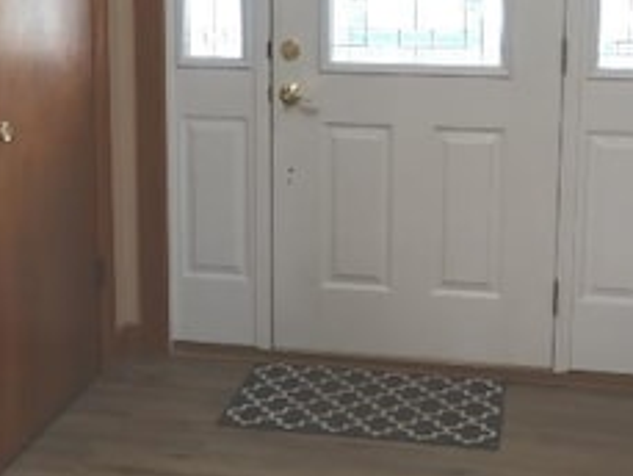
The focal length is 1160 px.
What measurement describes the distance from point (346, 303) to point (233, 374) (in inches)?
17.0

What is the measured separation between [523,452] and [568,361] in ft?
1.71

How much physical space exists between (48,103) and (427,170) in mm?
1189

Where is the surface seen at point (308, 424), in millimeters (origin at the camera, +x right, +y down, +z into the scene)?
(-25, 534, 3434)

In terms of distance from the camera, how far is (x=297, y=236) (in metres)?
3.79

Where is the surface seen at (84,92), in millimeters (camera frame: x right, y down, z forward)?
(-706, -441, 3490)

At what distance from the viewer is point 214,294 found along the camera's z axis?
389 cm

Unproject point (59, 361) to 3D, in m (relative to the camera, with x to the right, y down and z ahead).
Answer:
(-0.76, 0.36, 3.47)

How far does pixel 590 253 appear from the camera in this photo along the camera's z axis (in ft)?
11.9

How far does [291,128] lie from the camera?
3692 mm

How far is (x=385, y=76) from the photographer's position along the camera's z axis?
3583 mm

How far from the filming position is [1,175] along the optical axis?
9.74ft

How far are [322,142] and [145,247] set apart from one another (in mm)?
696

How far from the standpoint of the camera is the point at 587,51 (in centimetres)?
344

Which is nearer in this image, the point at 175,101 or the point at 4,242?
the point at 4,242

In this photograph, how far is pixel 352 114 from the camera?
12.0 ft

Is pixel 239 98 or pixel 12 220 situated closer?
pixel 12 220

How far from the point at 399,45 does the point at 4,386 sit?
153 centimetres

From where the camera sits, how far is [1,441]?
3124mm

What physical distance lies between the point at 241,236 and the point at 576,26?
1.26 meters

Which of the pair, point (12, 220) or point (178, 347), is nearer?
point (12, 220)
